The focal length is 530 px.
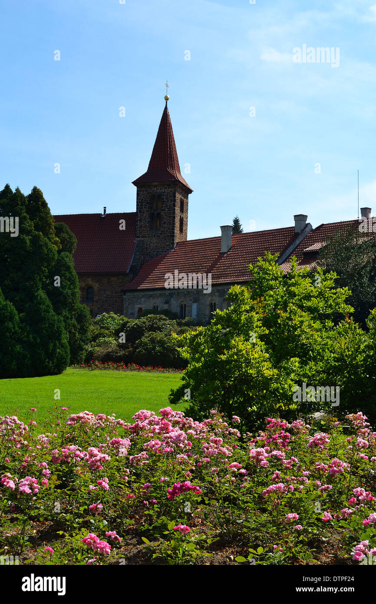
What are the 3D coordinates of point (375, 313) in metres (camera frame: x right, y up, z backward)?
(3.83, -0.24, -10.89)

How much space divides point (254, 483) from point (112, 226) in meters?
41.3

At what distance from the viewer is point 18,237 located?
2377 cm

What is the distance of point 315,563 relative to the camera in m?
4.56

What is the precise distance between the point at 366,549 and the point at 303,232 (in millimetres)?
31081

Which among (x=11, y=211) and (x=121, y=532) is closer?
(x=121, y=532)

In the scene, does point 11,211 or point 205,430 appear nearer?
point 205,430

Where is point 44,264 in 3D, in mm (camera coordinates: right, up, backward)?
(-6541, 1712, -24297)

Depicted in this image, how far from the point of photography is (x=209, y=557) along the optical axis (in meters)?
4.69

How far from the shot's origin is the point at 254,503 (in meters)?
5.77

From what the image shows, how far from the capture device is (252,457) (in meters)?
5.98

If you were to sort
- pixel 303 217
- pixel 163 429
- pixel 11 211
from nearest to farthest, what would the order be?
1. pixel 163 429
2. pixel 11 211
3. pixel 303 217

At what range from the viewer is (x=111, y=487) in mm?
5598

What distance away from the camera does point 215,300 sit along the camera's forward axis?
1342 inches

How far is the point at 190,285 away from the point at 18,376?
1585 cm

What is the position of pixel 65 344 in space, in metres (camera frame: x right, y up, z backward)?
(-5.31, -1.84, -23.17)

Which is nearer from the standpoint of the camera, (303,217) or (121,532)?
(121,532)

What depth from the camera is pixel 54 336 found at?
894 inches

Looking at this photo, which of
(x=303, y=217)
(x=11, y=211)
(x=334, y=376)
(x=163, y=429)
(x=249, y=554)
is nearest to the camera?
(x=249, y=554)

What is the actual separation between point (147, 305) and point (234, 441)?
30379mm

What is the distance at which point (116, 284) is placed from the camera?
42.0 m

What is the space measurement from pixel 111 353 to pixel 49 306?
18.0 ft
